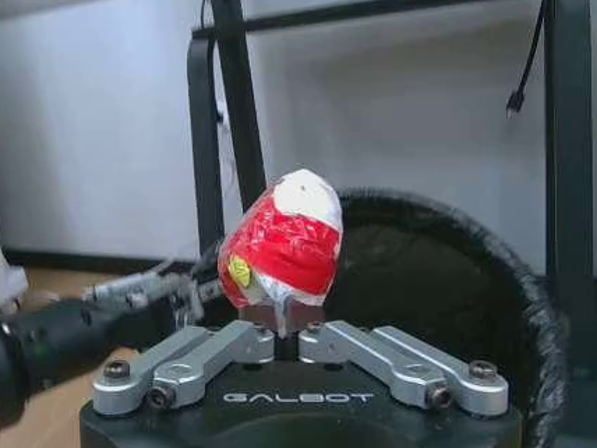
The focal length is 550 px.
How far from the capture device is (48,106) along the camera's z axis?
1318 mm

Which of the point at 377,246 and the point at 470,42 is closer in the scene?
the point at 377,246

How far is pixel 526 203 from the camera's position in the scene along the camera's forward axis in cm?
99.6

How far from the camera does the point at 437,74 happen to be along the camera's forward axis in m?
0.967

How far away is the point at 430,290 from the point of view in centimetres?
37.1

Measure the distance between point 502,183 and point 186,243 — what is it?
71.7cm

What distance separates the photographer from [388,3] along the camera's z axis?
67.9cm

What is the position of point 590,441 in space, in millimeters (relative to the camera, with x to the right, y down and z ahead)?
(321, 239, 645)

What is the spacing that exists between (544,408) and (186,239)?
42.74 inches

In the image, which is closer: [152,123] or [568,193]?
[568,193]

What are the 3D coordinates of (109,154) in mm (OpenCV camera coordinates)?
(-465, -171, 1302)

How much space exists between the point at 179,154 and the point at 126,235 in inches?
11.59

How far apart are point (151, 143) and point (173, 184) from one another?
0.363 feet

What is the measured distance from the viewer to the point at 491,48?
36.31 inches

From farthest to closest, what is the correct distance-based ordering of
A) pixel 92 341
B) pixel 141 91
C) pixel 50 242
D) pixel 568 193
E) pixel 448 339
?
1. pixel 50 242
2. pixel 141 91
3. pixel 568 193
4. pixel 448 339
5. pixel 92 341

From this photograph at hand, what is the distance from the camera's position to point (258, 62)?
107.5 centimetres

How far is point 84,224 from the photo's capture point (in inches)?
55.89
